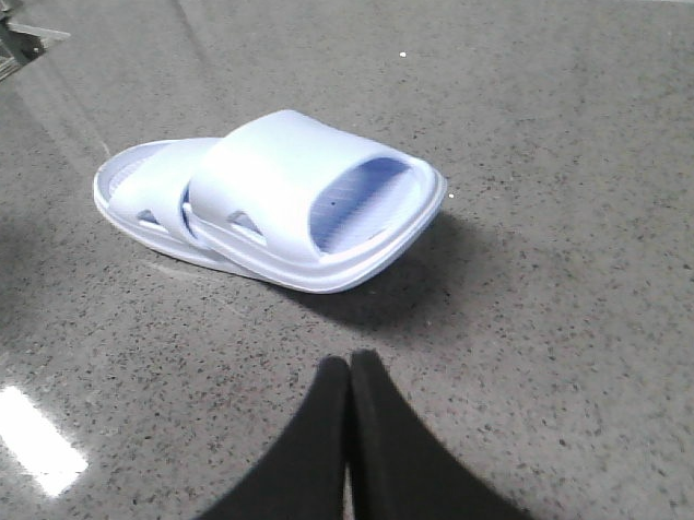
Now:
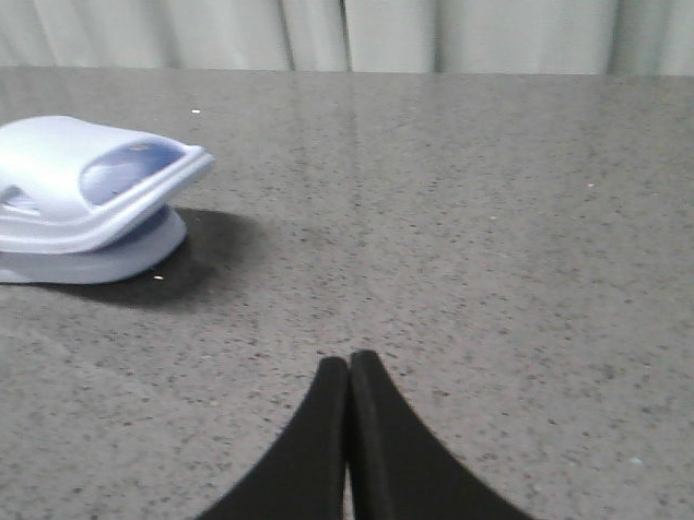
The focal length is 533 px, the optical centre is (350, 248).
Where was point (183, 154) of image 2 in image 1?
[412, 174]
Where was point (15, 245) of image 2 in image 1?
[244, 260]
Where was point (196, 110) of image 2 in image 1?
[403, 53]
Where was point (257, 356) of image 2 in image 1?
[486, 429]
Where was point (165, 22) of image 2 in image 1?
out of view
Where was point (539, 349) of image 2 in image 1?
out of view
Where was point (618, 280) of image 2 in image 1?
out of view
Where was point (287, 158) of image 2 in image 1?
[513, 136]
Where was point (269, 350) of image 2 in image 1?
[500, 423]
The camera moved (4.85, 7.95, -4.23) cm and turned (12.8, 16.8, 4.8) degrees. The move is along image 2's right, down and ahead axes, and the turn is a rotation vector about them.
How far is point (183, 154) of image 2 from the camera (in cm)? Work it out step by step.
Same point in image 1: (412, 174)
Lens distortion: small
With the camera's turn undone = (412, 174) rotated by (-12.8, -16.8, -4.8) degrees = (253, 296)
Parallax in y = 296 − 154 = 142 px
Pixels from centre = 296 − 248 = 48 px
Depth = (focal length × move down − pixels from centre × move ahead) / parallax = (533 × 7.95 − 48 × (-4.23)) / 142 = (4237.35 − (-203.04)) / 142 = 4440.39 / 142 = 31.3 cm
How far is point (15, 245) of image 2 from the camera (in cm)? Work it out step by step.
Same point in image 1: (244, 260)
Lens distortion: small
With the camera's turn undone = (244, 260) rotated by (-12.8, -16.8, -4.8) degrees = (65, 409)
Parallax in y = 409 − 245 = 164 px
Pixels from centre = 409 − 248 = 161 px
Depth = (focal length × move down − pixels from centre × move ahead) / parallax = (533 × 7.95 − 161 × (-4.23)) / 164 = (4237.35 − (-681.03)) / 164 = 4918.38 / 164 = 30.0 cm
